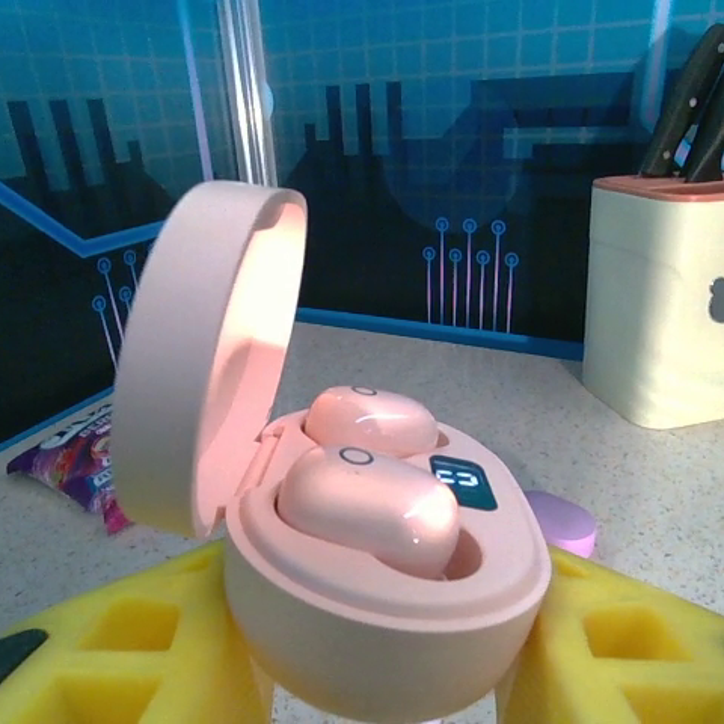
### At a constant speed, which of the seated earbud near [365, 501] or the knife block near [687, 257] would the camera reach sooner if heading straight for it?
the seated earbud

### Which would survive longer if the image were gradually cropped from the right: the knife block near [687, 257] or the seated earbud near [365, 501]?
the seated earbud

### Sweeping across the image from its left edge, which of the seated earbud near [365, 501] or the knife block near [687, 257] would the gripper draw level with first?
the seated earbud

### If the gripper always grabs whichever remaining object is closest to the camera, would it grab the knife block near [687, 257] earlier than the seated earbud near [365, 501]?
no

